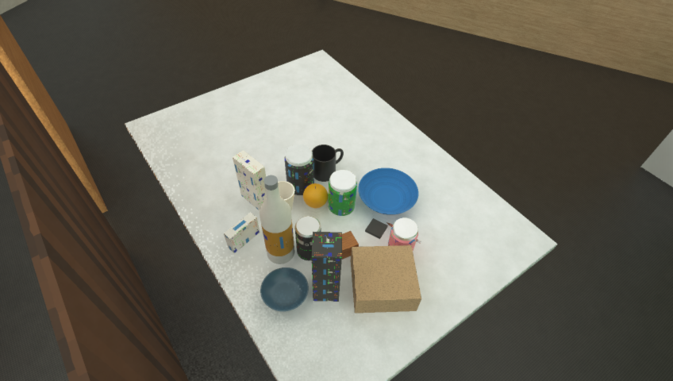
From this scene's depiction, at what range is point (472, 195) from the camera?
4.286 feet

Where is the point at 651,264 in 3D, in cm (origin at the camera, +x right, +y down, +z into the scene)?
(142.5, 33.5, 190.8)

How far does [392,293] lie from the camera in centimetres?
101.4

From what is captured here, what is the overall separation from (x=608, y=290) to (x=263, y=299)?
1.566 metres

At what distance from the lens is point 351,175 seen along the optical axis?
1180 mm

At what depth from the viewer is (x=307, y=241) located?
1067 millimetres

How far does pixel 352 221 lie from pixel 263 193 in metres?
0.269

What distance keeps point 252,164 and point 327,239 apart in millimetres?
337

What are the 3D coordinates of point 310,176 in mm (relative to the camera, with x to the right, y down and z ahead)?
(-76, -41, 1239)

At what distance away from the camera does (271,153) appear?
1397 millimetres

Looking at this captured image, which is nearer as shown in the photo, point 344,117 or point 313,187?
point 313,187

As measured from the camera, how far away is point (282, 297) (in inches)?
42.16

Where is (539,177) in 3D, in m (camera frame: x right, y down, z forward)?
(1.069, -0.069, 2.228)

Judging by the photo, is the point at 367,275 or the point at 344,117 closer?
the point at 367,275

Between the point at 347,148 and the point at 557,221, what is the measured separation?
124.5 cm

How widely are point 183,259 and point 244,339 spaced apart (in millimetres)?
472

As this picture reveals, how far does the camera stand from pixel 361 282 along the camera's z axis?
1029mm

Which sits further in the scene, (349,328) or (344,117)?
(344,117)

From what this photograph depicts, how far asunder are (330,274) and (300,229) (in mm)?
156

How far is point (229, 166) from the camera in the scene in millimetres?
1355

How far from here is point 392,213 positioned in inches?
48.59
